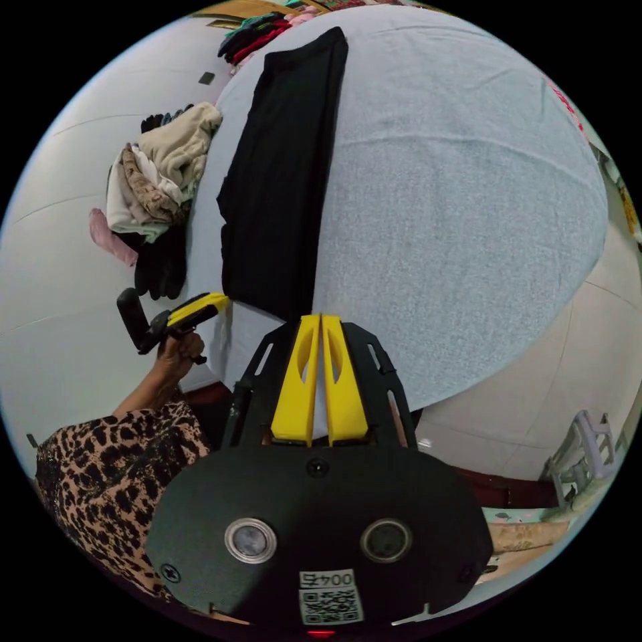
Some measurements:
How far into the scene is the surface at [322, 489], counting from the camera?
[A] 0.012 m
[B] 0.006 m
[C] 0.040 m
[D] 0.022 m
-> C
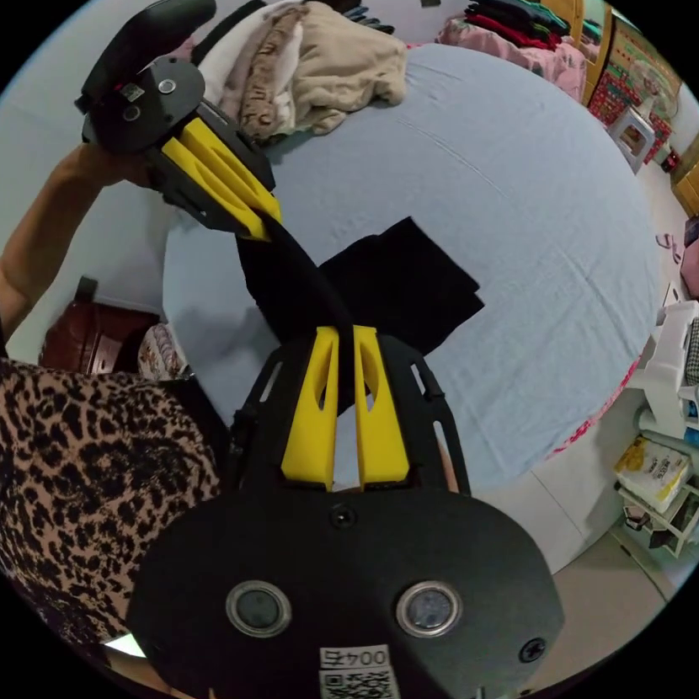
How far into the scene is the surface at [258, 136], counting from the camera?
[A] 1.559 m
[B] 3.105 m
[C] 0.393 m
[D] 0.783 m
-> C
